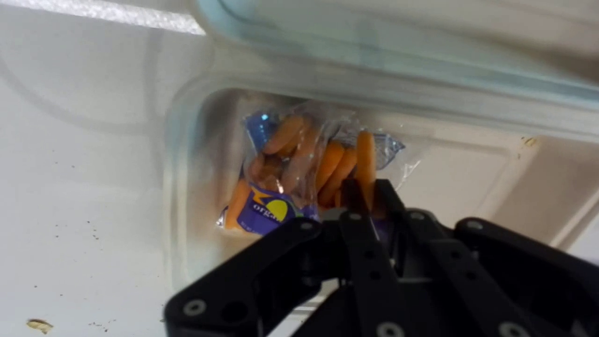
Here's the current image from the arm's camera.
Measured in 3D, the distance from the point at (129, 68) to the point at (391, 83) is 12.4 centimetres.
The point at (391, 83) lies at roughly 14.0 centimetres from the camera.
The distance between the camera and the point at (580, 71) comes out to 16.8 centimetres.
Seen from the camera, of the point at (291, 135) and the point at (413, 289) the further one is the point at (291, 135).
